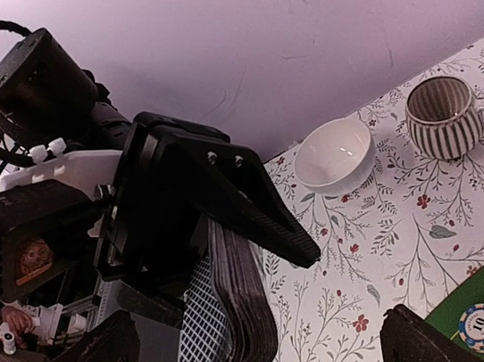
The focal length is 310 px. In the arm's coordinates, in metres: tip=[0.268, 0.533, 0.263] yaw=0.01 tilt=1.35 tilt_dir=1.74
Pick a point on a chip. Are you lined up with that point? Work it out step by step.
Chip: pixel (481, 324)
Going straight down, the gripper lands at: (260, 328)
Gap right in the picture ≈ 0.082 m
Gap up in the picture ≈ 0.021 m
Picture right, in the arm's axes = (cos(yaw), sin(yaw)) = (cos(0.01), sin(0.01)) = (1.000, 0.010)
Picture up, in the arm's axes = (-sin(yaw), cos(yaw)) = (-0.010, 1.000)
Move = gap right × picture right + gap up × picture up = 0.082 × (1.000, 0.010) + 0.021 × (-0.010, 1.000) = (0.082, 0.022) m
Target = tip + move = (0.268, 0.533) + (0.082, 0.022) = (0.350, 0.555) m
Length of the move = √(0.082² + 0.022²) = 0.085 m
Lined up (within 0.02 m)? 0.085 ≥ 0.02, so no
